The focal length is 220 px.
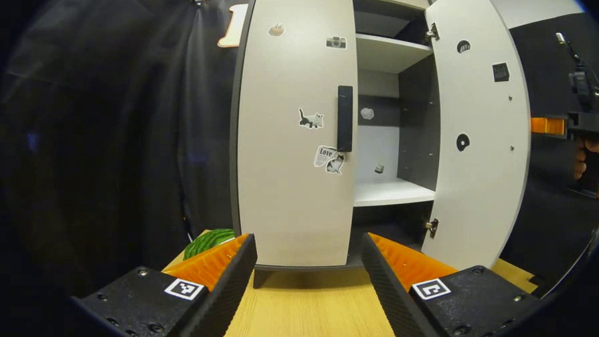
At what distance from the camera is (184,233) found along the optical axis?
0.89 m

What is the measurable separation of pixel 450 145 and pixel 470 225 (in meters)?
0.22

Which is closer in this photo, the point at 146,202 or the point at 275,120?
the point at 275,120

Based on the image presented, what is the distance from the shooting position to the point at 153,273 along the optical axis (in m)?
0.07

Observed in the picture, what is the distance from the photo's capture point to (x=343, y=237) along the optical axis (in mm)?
479

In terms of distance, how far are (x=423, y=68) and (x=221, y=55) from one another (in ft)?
2.71

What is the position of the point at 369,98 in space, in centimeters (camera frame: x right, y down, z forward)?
(25.2, -28.0, 69.6)

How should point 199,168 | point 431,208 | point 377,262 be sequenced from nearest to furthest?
point 377,262 → point 431,208 → point 199,168

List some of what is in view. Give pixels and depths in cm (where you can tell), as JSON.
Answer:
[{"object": "dark vertical handle", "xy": [345, 119], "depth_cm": 38.3}, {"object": "tabletop", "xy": [297, 321]}]

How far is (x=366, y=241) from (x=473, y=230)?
364mm

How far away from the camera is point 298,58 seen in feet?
1.28

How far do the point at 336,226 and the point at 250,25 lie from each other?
56.0 centimetres

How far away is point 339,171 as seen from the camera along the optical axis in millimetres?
438

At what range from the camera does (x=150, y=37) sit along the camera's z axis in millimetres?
487

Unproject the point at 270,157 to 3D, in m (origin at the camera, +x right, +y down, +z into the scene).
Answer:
(-0.060, -0.025, 0.429)

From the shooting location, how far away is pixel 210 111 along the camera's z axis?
0.85 m

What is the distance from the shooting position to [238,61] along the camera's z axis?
38.7cm

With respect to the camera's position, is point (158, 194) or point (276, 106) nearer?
point (276, 106)
